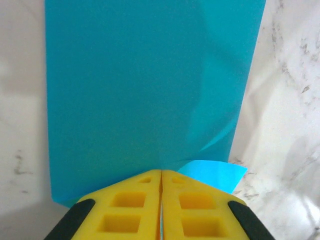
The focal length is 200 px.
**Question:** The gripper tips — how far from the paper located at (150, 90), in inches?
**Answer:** 1.8

